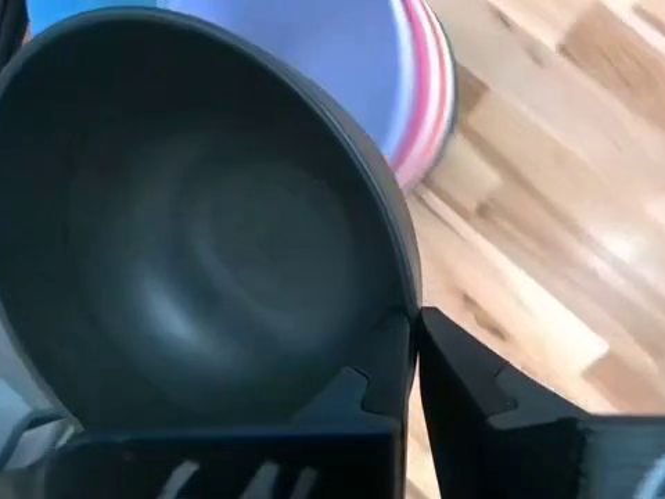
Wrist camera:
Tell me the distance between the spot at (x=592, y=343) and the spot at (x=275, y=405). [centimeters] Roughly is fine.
27 centimeters
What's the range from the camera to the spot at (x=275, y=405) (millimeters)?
149 millimeters
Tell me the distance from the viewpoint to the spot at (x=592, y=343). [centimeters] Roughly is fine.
32 centimeters
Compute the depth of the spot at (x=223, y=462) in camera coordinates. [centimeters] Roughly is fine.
4 centimeters
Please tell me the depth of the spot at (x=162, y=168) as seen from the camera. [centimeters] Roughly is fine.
15 centimeters
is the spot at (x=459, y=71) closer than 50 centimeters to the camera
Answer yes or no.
Yes
